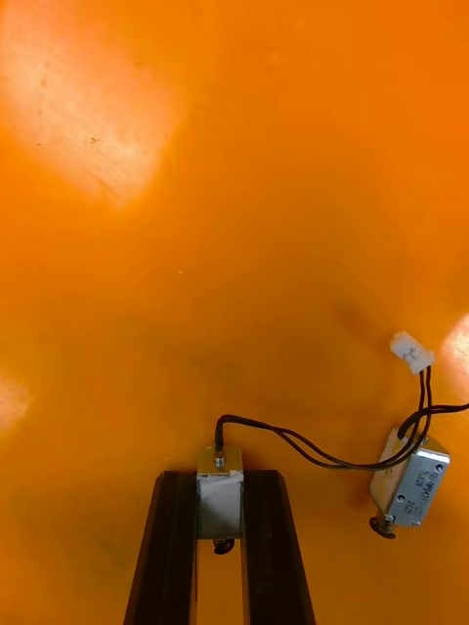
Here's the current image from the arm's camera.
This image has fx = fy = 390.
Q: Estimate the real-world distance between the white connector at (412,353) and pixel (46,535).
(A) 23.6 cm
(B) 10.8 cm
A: B
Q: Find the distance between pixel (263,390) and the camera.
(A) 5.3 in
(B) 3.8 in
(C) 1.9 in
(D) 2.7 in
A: B
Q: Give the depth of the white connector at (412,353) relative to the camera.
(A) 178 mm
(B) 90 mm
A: B
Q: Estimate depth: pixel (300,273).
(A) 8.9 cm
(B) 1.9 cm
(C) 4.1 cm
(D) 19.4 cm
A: A
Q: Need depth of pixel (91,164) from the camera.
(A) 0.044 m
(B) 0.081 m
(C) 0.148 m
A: B
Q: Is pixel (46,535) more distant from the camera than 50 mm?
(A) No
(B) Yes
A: B
